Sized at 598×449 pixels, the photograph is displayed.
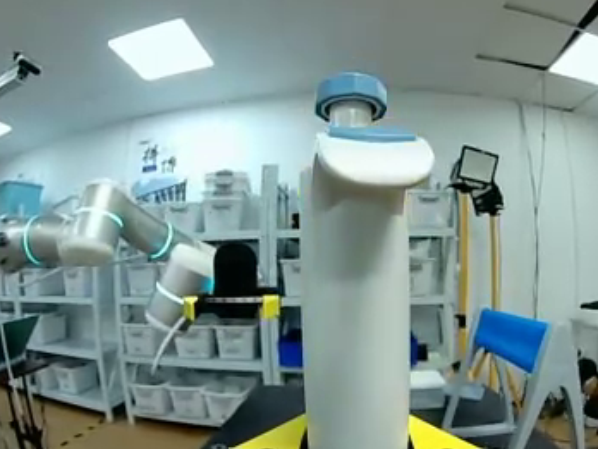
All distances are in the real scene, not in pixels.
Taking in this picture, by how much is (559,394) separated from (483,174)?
6.432ft

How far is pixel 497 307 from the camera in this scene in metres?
2.084

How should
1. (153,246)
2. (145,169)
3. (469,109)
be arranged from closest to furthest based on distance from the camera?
1. (153,246)
2. (469,109)
3. (145,169)

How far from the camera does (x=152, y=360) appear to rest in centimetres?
226.6

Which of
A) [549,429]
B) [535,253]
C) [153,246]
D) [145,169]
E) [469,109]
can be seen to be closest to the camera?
[153,246]

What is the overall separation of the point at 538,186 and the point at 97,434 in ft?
13.022

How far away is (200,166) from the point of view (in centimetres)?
303.3

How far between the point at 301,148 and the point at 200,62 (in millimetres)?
1075

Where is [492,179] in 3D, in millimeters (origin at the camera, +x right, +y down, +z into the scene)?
(1166, -314, 2001)

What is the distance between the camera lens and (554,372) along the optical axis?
0.319 m

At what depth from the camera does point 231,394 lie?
2.126m

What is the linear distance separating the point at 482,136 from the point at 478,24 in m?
1.089

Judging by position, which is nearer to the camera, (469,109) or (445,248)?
(445,248)

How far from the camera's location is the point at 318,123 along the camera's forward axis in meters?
2.914

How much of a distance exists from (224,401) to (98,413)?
4.280ft

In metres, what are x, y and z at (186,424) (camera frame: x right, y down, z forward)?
(-0.902, 1.426, 2.326)

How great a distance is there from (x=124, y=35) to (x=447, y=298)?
2721mm

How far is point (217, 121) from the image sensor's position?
3.079 metres

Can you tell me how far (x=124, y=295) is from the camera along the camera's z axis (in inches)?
98.47

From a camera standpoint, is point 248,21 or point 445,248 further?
point 445,248

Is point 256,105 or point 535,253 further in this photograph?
point 256,105

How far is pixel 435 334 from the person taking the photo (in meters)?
2.495

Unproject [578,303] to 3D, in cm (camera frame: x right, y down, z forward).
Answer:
(232.1, 57.9, 232.4)
